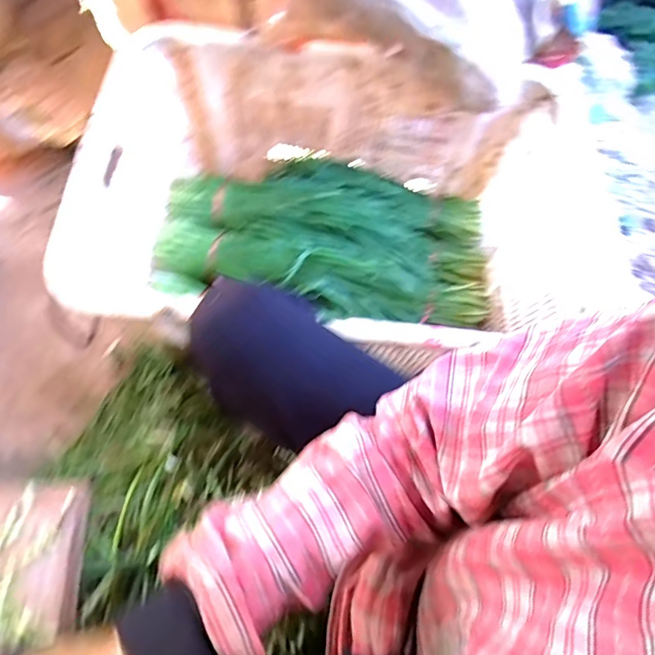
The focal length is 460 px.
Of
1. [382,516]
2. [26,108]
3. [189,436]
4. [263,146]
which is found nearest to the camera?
[382,516]

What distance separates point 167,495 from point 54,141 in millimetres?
787

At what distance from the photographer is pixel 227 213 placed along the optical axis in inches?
31.63

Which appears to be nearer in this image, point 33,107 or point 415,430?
point 415,430

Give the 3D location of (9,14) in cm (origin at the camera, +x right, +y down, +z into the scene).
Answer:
(-72.8, -71.7, 104.4)

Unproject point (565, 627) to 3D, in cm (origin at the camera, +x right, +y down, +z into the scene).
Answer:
(10.5, 13.3, 20.2)

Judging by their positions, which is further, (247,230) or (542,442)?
(247,230)

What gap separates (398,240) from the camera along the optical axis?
0.80 metres

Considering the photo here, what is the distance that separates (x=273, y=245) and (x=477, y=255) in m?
0.40

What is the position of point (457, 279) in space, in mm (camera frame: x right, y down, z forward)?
(250, -91, 874)

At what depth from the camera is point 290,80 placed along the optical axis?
746mm

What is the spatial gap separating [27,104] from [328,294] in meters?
0.93

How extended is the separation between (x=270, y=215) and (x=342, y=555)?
1.997 feet

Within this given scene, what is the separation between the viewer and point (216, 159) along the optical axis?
0.90 meters

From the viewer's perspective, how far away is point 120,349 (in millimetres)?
851

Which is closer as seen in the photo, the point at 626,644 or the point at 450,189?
the point at 626,644

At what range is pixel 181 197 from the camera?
0.82 metres

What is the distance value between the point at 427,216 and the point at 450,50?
1.001ft

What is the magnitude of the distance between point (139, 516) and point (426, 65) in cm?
75.5

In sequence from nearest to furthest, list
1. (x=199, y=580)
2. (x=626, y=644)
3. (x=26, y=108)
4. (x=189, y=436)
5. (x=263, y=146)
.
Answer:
(x=626, y=644) < (x=199, y=580) < (x=189, y=436) < (x=263, y=146) < (x=26, y=108)

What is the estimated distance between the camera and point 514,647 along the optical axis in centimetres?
22.4

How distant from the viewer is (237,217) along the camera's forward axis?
2.615 ft

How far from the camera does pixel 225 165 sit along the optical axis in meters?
0.92
